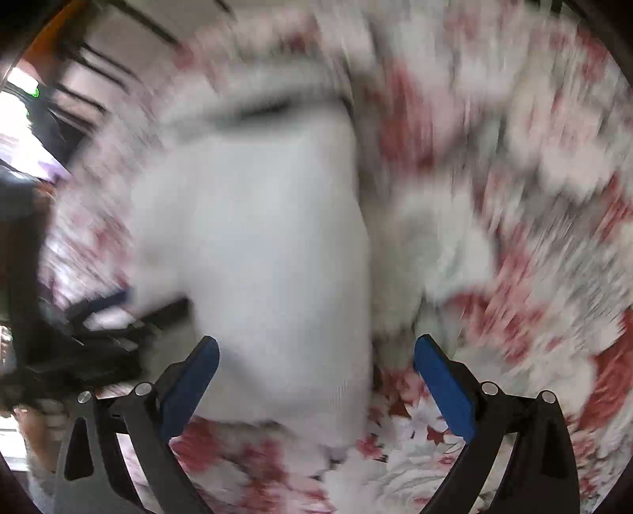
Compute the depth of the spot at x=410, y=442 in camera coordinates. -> ~4.0 in.
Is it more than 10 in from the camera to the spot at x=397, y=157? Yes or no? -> No.
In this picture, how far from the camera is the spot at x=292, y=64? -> ~5.8 in.
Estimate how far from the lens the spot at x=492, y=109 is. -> ~3.7 in.
